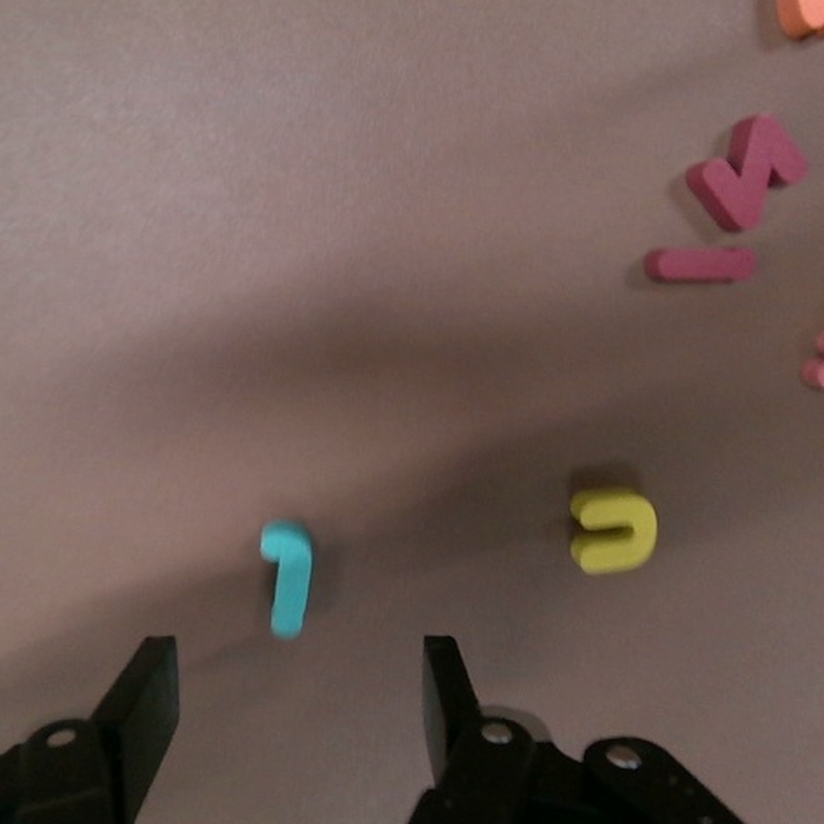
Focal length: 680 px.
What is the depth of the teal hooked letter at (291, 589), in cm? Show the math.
Real size ≈ 3.4 cm
Endpoints: (283, 522), (297, 635)
Size in pixels = √((297 − 283)² + (635 − 522)²) = 114 px
Distance = focal length × real size ÷ size in pixels = 680 × 3.4 ÷ 114 = 20.3 cm
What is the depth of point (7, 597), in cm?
19.3
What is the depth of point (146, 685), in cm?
13.6
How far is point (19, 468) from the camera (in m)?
0.184
